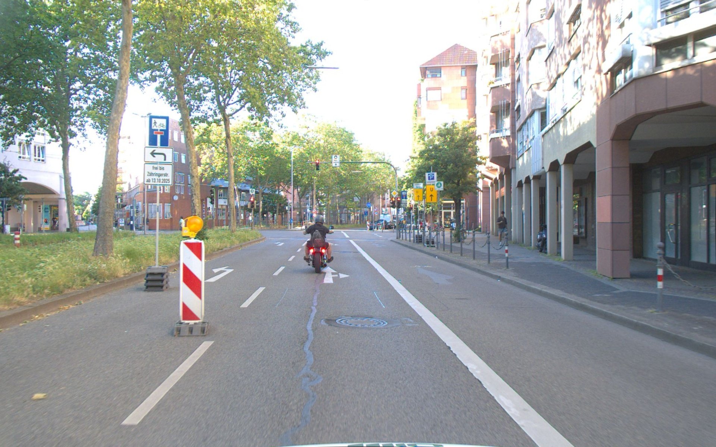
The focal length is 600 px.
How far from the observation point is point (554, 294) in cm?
1234

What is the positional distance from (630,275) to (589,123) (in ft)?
14.0

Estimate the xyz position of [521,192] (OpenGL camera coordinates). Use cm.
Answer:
(908, 149, -3464)

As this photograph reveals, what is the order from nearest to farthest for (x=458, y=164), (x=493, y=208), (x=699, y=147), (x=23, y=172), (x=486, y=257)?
(x=699, y=147) → (x=486, y=257) → (x=458, y=164) → (x=493, y=208) → (x=23, y=172)

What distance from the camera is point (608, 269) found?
14.4m

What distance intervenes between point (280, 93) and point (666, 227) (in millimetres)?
23113

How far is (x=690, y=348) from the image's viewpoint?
7655 mm

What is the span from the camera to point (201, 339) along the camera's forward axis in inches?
308

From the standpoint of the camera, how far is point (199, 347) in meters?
7.38

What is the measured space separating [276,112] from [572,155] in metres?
24.1

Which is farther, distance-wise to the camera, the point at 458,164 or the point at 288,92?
the point at 288,92

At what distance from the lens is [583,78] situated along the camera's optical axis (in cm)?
1727

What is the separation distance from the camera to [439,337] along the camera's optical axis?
813cm

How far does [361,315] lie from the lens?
1003cm

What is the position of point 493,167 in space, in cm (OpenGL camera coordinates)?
(984, 379, -4564)

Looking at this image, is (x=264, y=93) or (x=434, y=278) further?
(x=264, y=93)

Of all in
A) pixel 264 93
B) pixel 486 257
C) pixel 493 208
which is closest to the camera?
pixel 486 257

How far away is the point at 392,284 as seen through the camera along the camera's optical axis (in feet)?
49.0

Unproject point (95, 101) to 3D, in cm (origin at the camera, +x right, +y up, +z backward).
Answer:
(-1861, 780, -4172)

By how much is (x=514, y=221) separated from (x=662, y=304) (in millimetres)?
26059

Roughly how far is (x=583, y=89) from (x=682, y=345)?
10980 millimetres

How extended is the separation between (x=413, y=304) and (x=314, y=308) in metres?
1.90
